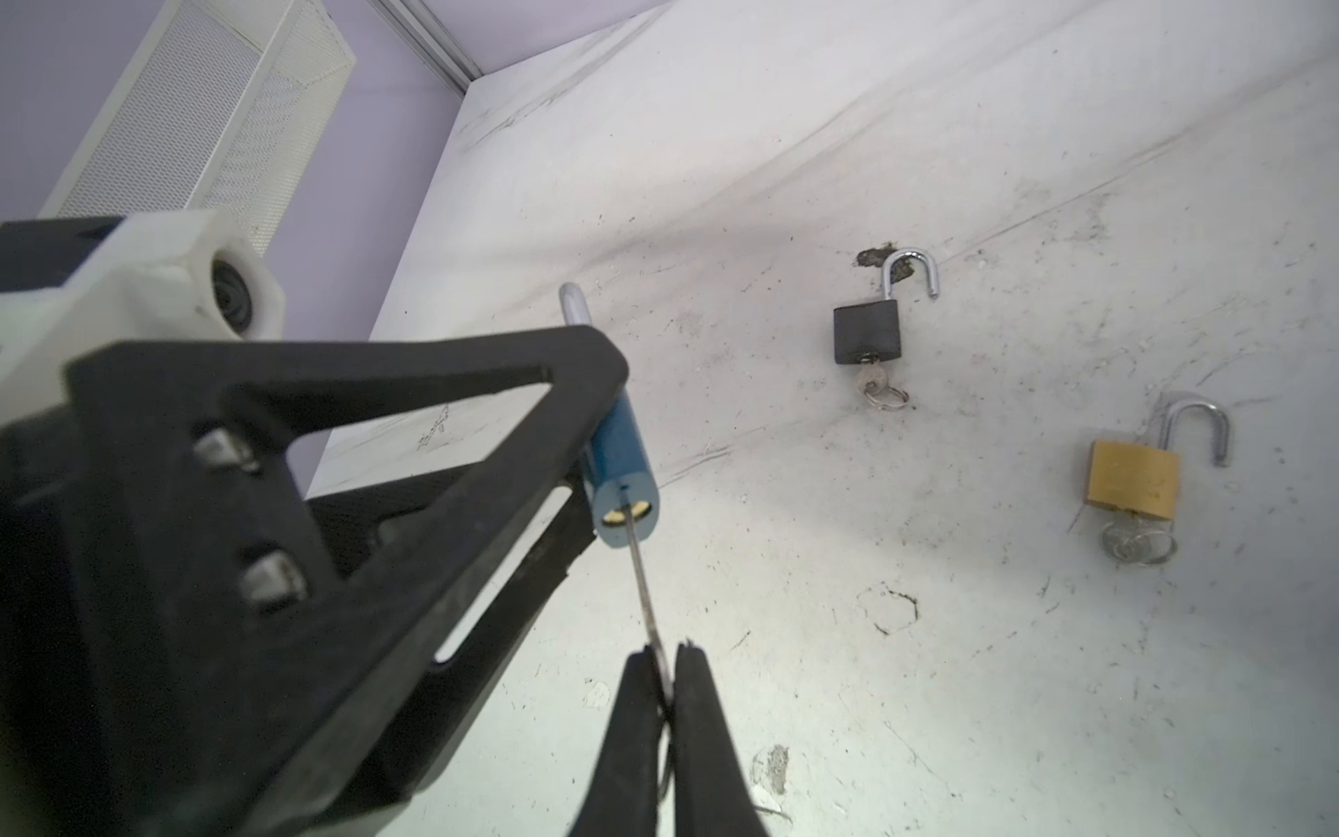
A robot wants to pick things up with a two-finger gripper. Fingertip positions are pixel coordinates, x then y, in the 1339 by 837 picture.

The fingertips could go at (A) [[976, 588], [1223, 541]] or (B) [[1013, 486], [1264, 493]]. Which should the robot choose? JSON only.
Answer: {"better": "B", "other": "slips"}

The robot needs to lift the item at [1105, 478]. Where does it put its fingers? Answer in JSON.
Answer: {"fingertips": [[1047, 483], [1216, 506]]}

